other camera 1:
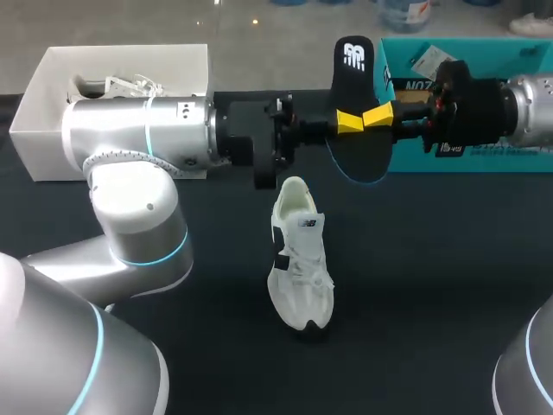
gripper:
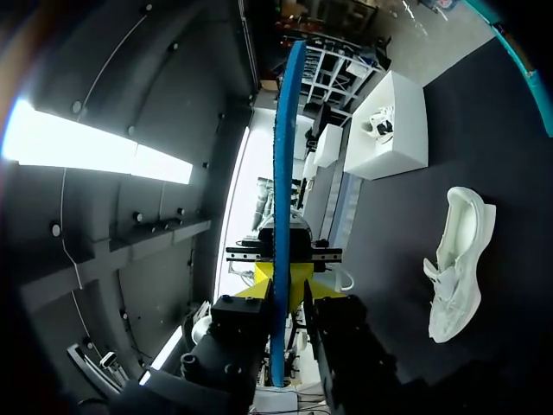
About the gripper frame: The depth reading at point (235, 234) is 4.81 m.
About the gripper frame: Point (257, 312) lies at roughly 0.07 m from the camera.
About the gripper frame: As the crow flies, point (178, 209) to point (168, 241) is 1.08 m.
